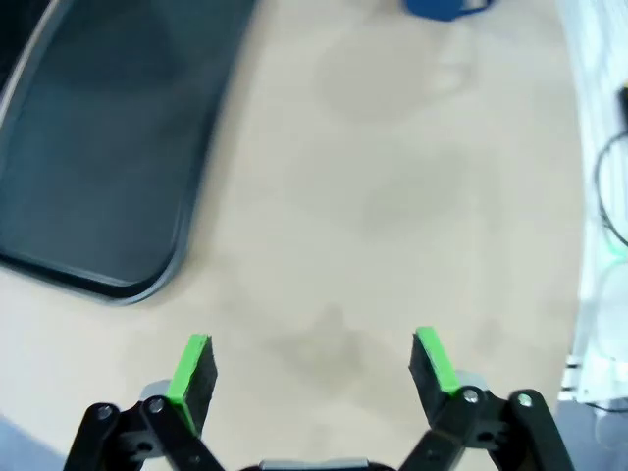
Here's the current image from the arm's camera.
Report the depth value at the spot at 297,286. Use inches.
9.1 inches

Tell me the distance from the viewpoint to the spot at 308,390. Use inches.
8.8 inches

What's the range from the camera to the spot at 49,272 in inches?
9.2 inches

